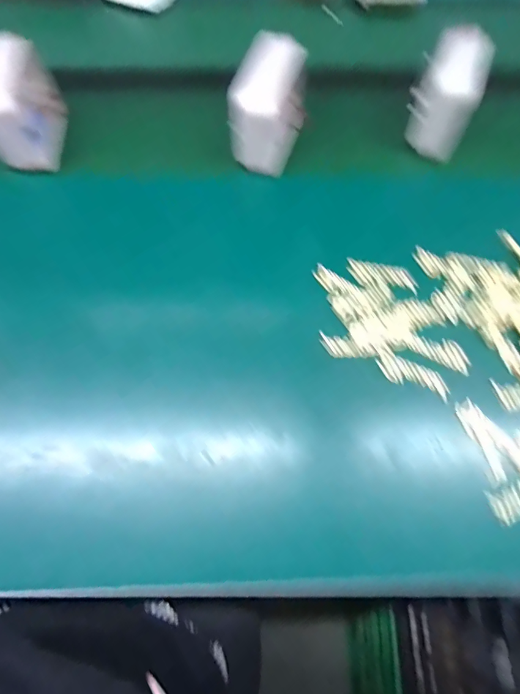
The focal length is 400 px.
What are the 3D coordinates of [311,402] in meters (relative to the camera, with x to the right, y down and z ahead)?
(0.090, 0.099, 0.710)

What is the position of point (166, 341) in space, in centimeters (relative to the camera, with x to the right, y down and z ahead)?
(-15.7, -0.9, 67.3)

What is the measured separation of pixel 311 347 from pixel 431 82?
0.409 meters

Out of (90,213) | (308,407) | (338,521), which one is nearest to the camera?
(90,213)

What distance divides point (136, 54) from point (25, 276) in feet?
1.605

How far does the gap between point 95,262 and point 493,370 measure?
506 millimetres

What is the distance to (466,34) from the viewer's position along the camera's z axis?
465 mm

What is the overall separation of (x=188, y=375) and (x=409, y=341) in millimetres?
404

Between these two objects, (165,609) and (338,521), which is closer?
(165,609)

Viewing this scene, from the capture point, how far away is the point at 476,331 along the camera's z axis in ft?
1.361

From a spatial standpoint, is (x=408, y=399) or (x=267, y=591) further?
(x=408, y=399)

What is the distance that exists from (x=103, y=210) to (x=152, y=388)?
11.68 inches

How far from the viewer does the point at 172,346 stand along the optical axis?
26.73 inches

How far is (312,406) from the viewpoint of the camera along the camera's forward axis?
709 mm

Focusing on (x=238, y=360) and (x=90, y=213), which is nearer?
(x=90, y=213)

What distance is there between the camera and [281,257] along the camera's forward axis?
66.9cm

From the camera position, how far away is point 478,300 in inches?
16.80

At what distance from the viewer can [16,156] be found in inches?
19.31

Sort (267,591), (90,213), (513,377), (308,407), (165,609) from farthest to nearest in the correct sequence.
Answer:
(308,407) > (90,213) > (165,609) > (513,377) > (267,591)

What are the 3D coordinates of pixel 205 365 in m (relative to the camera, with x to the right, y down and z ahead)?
(-0.096, 0.032, 0.703)

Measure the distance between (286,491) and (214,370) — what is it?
24.1cm

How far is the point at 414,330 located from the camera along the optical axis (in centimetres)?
41.5

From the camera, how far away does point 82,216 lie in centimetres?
51.0
